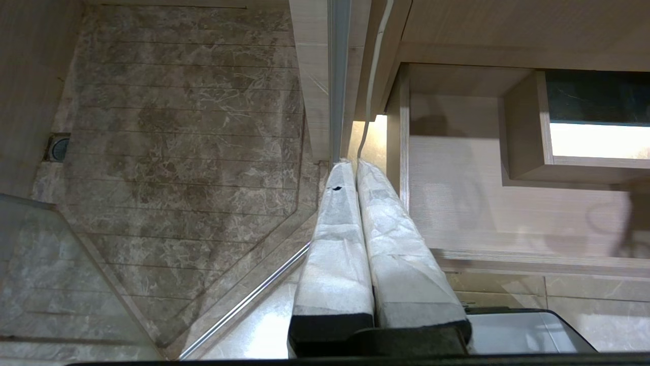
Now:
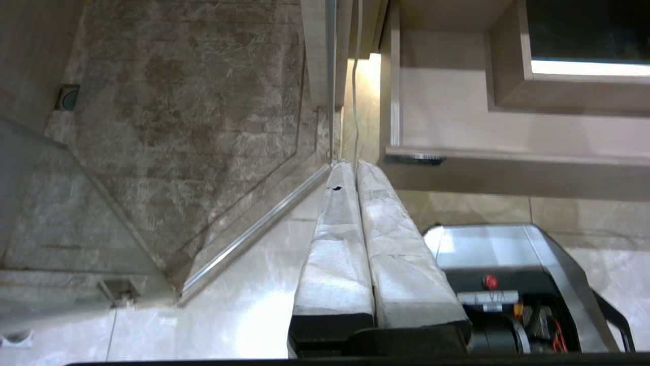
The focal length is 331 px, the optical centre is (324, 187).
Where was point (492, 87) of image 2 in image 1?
[507, 158]
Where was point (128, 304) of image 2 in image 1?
out of view
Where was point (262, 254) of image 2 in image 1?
[261, 321]
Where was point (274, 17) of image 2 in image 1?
[273, 60]
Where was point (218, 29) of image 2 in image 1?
[214, 73]
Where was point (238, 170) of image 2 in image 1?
[236, 229]
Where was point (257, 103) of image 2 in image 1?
[255, 155]
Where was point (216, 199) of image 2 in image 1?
[213, 261]
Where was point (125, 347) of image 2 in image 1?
out of view
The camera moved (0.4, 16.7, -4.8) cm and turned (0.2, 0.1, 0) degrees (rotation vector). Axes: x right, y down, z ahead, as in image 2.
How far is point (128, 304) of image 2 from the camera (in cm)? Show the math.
Same point in image 1: out of view, so can't triangulate
Estimated depth ≈ 62.5 cm
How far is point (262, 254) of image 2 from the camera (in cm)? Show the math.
Same point in image 1: (261, 321)
Lens distortion: small
Corrected for the turn = (261, 321) rotated by (-0.2, -0.1, 0) degrees = (260, 322)
Parallax in y = 322 − 254 = 68 px
Pixels from centre = 322 − 187 = 135 px
Depth = (focal length × move down − pixels from centre × move ahead) / parallax = (331 × 16.7 − 135 × (-4.8)) / 68 = (5527.7 − (-648)) / 68 = 6175.7 / 68 = 90.8 cm
